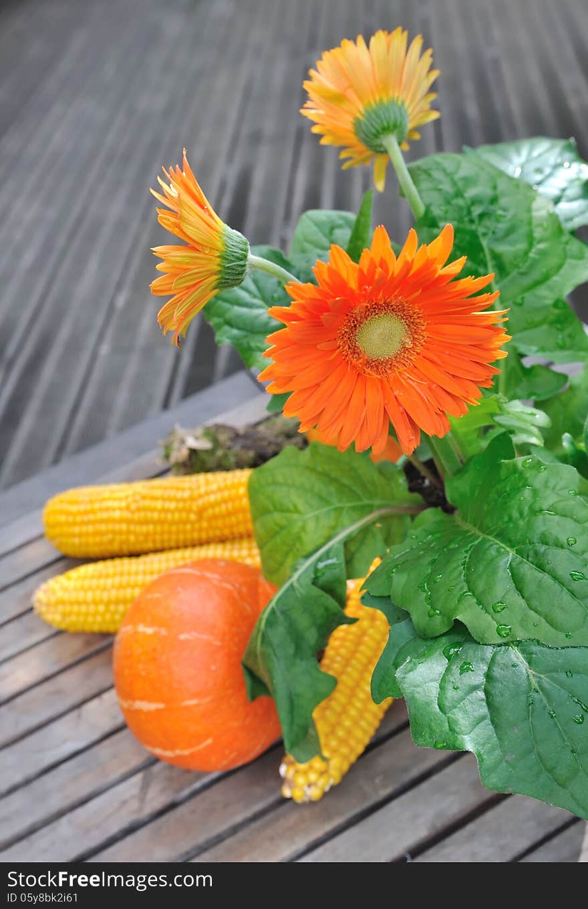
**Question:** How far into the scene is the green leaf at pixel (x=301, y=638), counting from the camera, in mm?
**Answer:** 651

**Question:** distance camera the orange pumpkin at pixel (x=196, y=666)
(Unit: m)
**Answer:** 0.698

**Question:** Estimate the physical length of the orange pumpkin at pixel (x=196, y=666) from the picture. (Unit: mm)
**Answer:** 118

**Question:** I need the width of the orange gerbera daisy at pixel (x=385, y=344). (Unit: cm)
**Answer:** 10.2

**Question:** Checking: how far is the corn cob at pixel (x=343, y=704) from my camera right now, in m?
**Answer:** 0.714

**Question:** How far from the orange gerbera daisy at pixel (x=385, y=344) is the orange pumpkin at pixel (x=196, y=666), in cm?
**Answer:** 26.6

